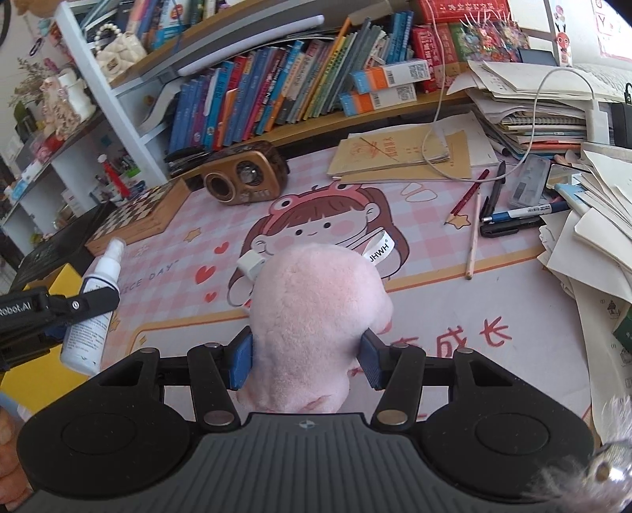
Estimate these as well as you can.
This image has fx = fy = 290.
Query: What's the spatial distance between the pink plush toy seen at (x=316, y=316) and the mat seen at (x=454, y=284) in inches? Tell me briefly.
Result: Looks like 6.7 inches.
Query: Need the closer of the pink plush toy seen at (x=316, y=316) and the mat seen at (x=454, y=284) to the camera. Answer in a sentence.
Result: The pink plush toy is closer to the camera.
Query: Need depth of the spot at (x=292, y=80) from the camera. In inches, please. Tell me briefly.
Result: Maybe 20.7 inches.
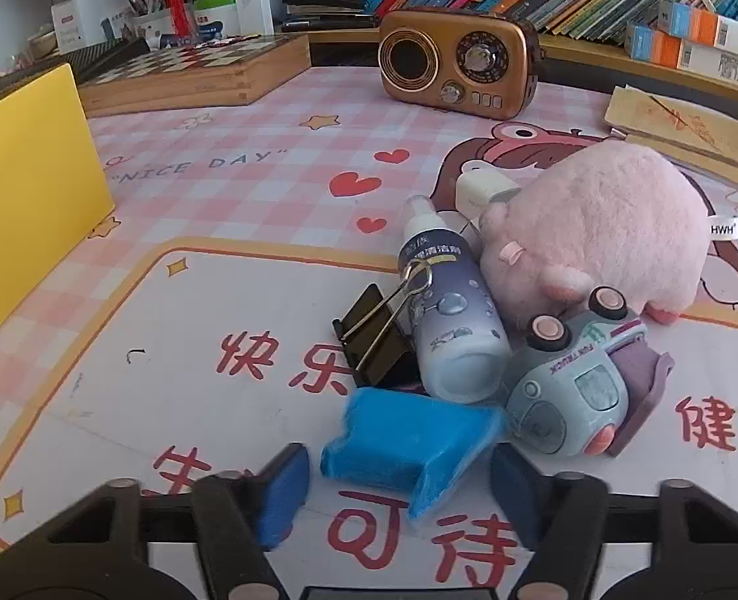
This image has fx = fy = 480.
Query: What's the spatial distance between the pink plush seen at (x=600, y=234) and the blue packet seen at (x=409, y=458) in inches? Tell me briefly.
Result: Looks like 4.2 inches.
Query: Need the closer of the toy car seen at (x=581, y=386) and the pink plush seen at (x=600, y=234) to the camera. Answer in a sentence.
Result: The toy car is closer to the camera.
Query: Need depth of the binder clip seen at (x=377, y=334) from the camera. In inches, please. Tell me briefly.
Result: Maybe 7.5 inches.
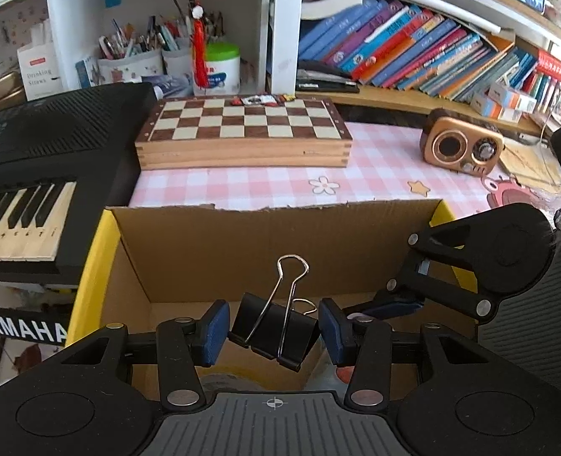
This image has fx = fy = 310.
Query: What's the spatial distance between the open cardboard box seen at (x=276, y=242) and the spot at (x=121, y=335) in inches? Tell me briefly.
Result: Looks like 5.7 inches.
Query: Need the closer of the black binder clip seen at (x=276, y=329) and the open cardboard box seen at (x=276, y=242) to the camera. Answer in a sentence.
Result: The black binder clip is closer to the camera.
Query: Need depth of the folded chessboard seen at (x=244, y=131) from the camera. In inches, please. Tell me briefly.
Result: Maybe 15.5 inches.
